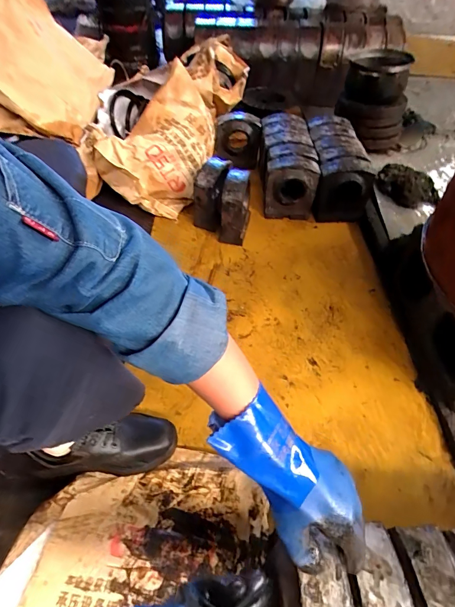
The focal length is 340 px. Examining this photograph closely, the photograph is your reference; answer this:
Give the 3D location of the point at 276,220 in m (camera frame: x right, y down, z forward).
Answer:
(0.158, -0.265, 1.100)

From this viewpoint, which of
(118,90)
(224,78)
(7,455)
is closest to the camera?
(7,455)

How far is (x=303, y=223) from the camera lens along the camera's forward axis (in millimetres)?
1089

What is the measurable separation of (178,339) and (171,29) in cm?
217.8

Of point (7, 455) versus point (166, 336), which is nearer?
point (166, 336)

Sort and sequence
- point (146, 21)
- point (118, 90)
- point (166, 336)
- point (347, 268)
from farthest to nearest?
1. point (146, 21)
2. point (118, 90)
3. point (347, 268)
4. point (166, 336)

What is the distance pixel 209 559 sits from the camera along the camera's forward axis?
530mm

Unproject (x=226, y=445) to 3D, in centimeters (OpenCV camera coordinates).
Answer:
(-0.1, 13.6, 33.1)

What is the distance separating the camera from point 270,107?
155.4 cm

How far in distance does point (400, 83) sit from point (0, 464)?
147.7 centimetres

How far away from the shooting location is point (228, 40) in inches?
70.07

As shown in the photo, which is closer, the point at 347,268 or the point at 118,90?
the point at 347,268

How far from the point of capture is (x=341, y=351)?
78.8 centimetres

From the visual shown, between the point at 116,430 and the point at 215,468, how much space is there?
0.184m

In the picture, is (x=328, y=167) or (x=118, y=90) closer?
(x=328, y=167)

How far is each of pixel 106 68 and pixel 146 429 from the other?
1.197 meters

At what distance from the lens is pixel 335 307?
0.864m

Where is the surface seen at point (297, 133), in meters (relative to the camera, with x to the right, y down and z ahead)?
(0.235, -0.570, 1.155)

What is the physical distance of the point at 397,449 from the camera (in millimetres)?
655

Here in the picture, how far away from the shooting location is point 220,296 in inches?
12.86

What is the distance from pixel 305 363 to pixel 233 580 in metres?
0.448

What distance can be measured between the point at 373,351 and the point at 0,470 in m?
0.784

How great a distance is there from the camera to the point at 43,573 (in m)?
0.493
